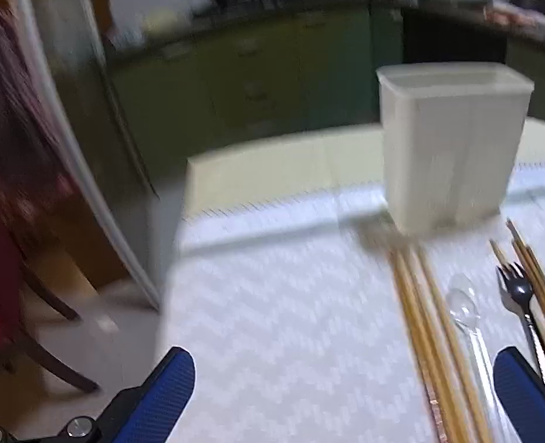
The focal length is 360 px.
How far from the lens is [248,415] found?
24.9 centimetres

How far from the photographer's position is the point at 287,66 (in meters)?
1.63

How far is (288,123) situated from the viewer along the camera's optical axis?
183.7 cm

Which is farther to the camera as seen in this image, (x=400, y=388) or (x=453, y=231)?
(x=453, y=231)

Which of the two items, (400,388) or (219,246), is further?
(219,246)

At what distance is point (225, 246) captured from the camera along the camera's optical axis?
0.40 meters

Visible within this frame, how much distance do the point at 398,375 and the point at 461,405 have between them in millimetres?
56

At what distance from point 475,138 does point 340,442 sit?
0.916 feet

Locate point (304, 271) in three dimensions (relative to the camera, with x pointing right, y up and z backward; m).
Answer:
(0.030, -0.048, -0.348)

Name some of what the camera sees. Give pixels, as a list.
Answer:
- clear plastic spoon (467, 317)

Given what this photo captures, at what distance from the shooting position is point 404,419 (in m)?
0.22

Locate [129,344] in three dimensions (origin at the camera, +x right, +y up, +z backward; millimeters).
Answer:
(-539, -428, -1194)

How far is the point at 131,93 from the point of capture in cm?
149.5

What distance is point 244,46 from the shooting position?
1.52 meters

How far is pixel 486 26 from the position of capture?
892 mm

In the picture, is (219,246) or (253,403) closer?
(253,403)

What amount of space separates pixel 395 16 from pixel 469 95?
142.5cm

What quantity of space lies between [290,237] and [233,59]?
1399mm
